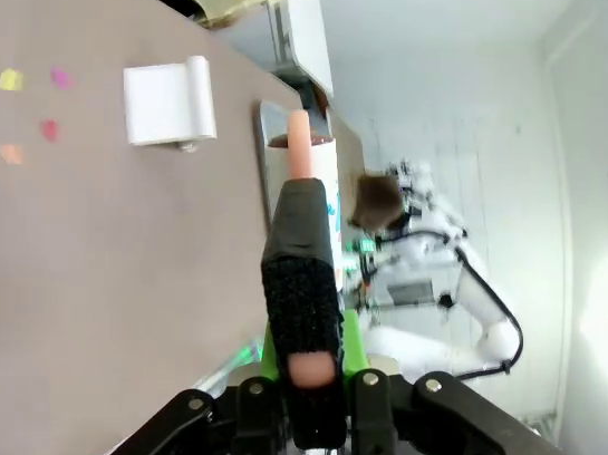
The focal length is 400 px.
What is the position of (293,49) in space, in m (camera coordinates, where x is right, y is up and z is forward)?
(-0.036, 0.631, 1.334)

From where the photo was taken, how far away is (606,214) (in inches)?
96.81

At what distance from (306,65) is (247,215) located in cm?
88.5

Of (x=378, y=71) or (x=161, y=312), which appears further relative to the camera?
(x=378, y=71)

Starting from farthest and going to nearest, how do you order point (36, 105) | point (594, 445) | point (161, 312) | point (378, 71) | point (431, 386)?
point (378, 71)
point (594, 445)
point (161, 312)
point (36, 105)
point (431, 386)

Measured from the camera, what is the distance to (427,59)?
3593 millimetres

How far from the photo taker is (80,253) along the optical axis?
15.34 inches

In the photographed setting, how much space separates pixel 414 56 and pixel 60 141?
387.7 centimetres

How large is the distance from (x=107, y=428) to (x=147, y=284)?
0.19 metres

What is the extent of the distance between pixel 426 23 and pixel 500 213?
1866mm

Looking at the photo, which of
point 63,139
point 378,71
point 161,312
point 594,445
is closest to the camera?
point 63,139

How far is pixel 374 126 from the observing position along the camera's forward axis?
3907mm

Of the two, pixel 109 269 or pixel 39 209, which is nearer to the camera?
pixel 39 209

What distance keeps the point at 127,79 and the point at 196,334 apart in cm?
38.6

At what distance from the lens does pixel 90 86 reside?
16.30 inches

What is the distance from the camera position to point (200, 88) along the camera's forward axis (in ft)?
1.63

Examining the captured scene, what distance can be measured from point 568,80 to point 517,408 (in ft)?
10.80

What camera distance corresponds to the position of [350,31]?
10.741ft

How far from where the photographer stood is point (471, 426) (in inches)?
3.36

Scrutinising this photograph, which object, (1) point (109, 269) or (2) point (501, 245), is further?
(2) point (501, 245)

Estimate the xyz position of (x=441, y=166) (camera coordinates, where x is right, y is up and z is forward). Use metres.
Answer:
(1.325, 0.592, 3.711)

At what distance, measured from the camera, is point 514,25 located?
2.77 m

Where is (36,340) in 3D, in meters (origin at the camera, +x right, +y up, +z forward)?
(-0.258, -0.107, 0.318)
